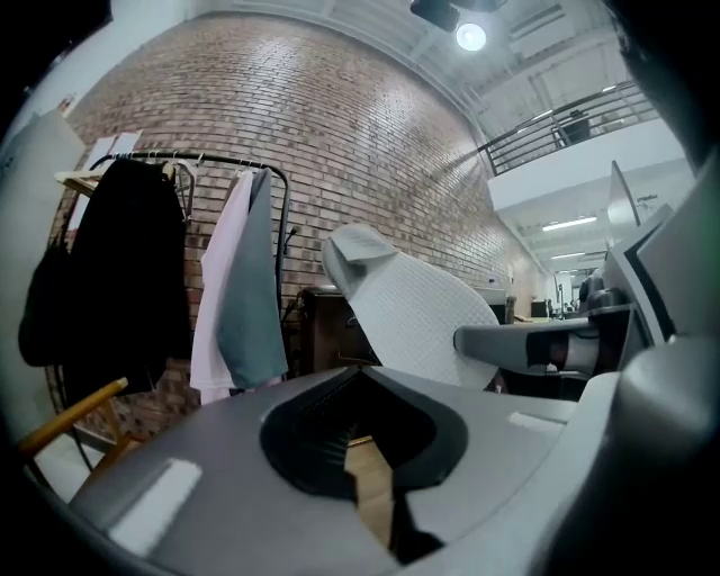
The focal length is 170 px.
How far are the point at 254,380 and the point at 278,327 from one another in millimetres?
115

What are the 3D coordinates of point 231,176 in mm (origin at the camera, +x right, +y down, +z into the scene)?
(-625, -532, 618)

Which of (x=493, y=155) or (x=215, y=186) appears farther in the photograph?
(x=493, y=155)

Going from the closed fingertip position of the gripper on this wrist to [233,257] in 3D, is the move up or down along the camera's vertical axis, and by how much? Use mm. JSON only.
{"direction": "up", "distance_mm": 109}

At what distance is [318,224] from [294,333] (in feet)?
1.81

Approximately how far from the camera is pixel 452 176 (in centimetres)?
160.2

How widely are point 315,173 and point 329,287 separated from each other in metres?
0.78

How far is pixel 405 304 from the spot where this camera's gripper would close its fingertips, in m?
0.08

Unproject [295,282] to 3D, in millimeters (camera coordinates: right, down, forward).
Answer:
(-304, -14, 764)

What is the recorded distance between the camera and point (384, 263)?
0.660 ft

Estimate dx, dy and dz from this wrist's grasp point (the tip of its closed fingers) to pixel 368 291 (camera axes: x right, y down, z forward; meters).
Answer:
(0.002, -0.046, 0.095)

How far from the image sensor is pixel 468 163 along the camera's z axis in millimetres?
1938

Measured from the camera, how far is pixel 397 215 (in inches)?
43.57

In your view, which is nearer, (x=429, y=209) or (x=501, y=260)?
(x=429, y=209)

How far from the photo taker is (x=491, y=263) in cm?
188.7

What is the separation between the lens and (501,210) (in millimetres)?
2127

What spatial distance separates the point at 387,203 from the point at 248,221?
973 mm

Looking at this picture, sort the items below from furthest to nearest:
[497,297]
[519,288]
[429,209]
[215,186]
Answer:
[519,288] > [429,209] > [497,297] > [215,186]

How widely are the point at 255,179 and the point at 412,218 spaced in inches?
42.56

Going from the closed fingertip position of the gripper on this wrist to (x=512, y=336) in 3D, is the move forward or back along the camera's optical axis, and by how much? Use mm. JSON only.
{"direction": "back", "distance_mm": 21}

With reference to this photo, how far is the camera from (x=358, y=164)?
3.216ft

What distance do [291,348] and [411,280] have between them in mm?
715

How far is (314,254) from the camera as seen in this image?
81.6 cm

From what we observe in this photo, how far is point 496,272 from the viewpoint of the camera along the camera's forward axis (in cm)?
198.2

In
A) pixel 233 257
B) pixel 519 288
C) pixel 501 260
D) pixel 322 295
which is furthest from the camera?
pixel 519 288

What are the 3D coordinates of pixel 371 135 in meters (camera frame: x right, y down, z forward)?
(0.088, -1.175, 1.068)

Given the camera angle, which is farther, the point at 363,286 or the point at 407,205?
the point at 407,205
